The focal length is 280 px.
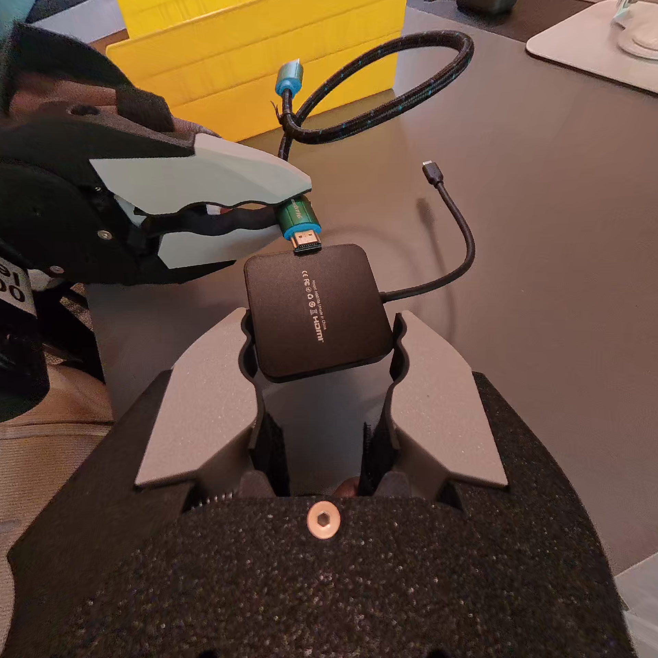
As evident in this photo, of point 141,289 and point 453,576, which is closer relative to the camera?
point 453,576

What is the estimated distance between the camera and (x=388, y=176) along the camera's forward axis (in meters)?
0.263

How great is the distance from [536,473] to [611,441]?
0.135m

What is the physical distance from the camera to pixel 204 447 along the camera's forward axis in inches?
2.60

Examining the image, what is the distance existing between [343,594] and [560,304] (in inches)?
8.45

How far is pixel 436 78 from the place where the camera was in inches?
4.82

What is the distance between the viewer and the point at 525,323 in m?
0.181

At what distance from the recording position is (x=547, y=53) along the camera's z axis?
0.313 m

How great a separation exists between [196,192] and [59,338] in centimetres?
38.0

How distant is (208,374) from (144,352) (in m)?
0.160

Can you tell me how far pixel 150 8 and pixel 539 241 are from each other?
20.45 inches

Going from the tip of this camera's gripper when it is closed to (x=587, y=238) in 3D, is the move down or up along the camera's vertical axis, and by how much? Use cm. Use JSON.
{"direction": "up", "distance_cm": 5.8}

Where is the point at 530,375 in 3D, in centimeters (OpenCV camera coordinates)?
(12.1, 2.8, 16.6)

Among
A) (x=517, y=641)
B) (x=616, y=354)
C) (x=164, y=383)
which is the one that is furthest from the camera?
(x=616, y=354)

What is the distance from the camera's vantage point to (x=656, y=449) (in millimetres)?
141

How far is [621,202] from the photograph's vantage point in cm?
21.3

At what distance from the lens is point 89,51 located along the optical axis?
0.133 m

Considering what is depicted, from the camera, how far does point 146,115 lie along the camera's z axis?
12.6 centimetres

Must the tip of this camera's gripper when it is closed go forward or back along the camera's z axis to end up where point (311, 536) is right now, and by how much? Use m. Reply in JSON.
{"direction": "back", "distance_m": 0.097}

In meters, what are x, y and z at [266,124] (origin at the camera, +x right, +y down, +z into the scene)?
(-0.072, -0.234, 0.317)

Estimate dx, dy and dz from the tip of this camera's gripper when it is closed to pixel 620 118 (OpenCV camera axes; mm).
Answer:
(270, -186, 110)

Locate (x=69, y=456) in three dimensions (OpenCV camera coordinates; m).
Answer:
(-0.182, 0.089, 0.193)

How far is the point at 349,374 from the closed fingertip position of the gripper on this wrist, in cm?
5.5

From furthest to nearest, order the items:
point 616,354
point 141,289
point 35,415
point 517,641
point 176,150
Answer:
point 141,289
point 35,415
point 616,354
point 176,150
point 517,641

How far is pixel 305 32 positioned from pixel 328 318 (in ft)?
1.005

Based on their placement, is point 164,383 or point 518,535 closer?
point 518,535

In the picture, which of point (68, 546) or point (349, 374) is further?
point (349, 374)
